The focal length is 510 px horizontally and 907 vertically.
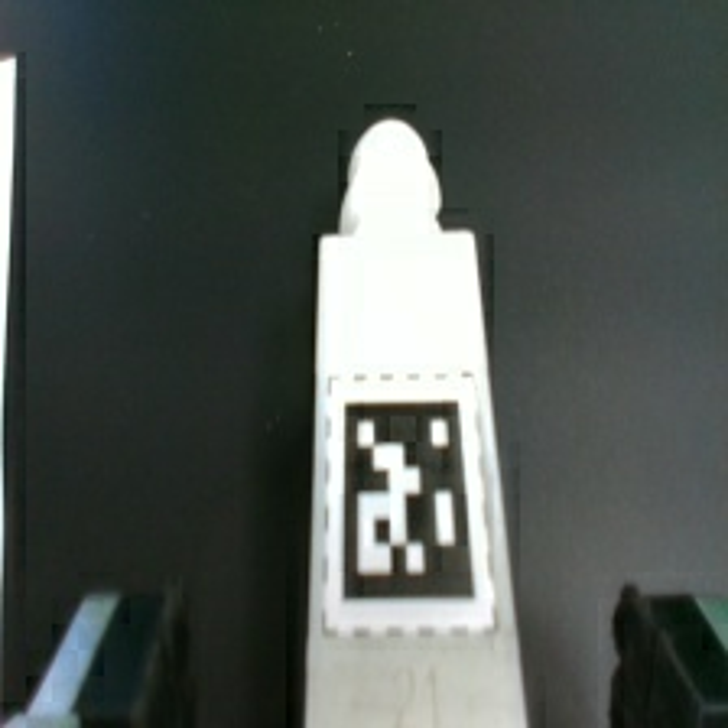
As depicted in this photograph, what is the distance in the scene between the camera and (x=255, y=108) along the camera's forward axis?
0.157 m

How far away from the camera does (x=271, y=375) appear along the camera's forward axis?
12.4 cm

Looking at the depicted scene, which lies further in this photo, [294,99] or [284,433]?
[294,99]

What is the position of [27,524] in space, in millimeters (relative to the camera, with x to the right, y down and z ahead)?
(-74, 20, 111)

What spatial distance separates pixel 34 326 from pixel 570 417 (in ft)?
0.434

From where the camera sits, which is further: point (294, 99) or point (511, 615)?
point (294, 99)

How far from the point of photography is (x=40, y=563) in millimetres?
108

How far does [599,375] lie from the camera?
0.409 feet

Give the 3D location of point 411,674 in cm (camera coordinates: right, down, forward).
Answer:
(0.6, 2.4, 7.1)

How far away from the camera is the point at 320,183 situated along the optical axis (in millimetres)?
147

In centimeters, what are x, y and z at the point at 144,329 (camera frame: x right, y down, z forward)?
(-5.6, -0.4, 12.9)

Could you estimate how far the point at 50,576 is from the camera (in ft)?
0.352

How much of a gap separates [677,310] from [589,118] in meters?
0.043

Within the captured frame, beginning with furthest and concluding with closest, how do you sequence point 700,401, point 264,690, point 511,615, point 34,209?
point 34,209 > point 700,401 > point 264,690 > point 511,615

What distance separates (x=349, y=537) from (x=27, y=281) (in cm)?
10.7

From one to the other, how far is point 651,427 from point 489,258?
45mm

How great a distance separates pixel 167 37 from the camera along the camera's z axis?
170 mm

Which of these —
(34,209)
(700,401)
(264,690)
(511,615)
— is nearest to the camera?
(511,615)

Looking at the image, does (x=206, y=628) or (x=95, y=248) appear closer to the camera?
(x=206, y=628)

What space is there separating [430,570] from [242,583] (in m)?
0.048

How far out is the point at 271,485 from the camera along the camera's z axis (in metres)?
0.114

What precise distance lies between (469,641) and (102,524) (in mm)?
82

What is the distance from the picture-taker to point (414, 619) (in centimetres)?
7.3
